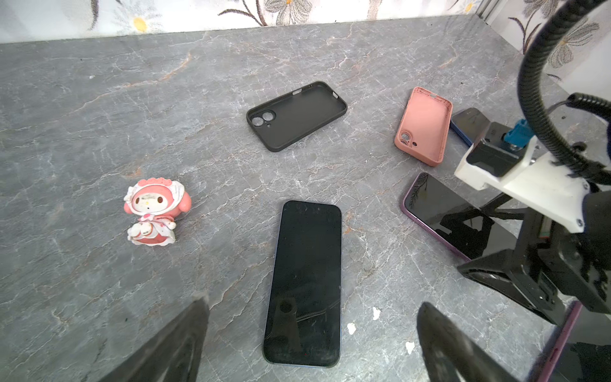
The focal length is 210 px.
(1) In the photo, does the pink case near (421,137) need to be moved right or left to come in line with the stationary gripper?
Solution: left
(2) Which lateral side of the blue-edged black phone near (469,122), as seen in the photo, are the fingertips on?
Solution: left
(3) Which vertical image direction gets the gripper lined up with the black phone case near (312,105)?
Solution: up
